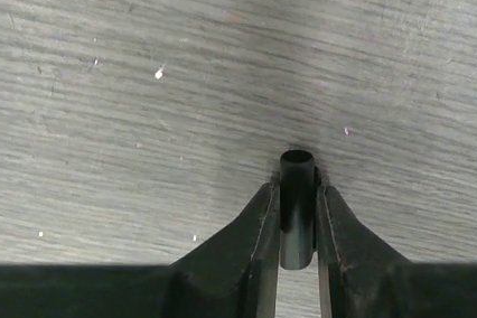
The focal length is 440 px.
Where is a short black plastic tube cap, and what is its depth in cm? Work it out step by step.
Position in the image: (297, 232)
Edges: (298, 150), (298, 269)
Size in the image = 269 - 150 = 119 px
Real size: about 4.1 cm
Distance from the camera = focal length * real size / size in the image = 440 * 4.1 / 119 = 15.2 cm
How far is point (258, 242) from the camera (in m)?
0.093
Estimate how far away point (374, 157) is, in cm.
14.6
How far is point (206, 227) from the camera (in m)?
0.157
